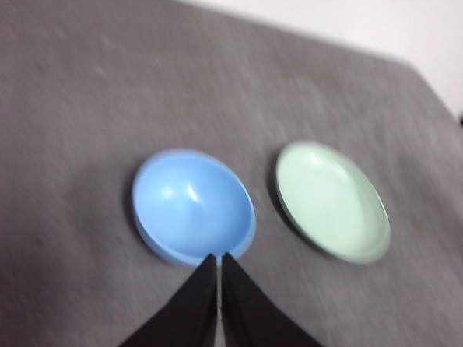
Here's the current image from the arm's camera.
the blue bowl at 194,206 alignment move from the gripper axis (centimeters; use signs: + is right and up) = (-3, -11)
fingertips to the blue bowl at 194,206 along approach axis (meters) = 0.28
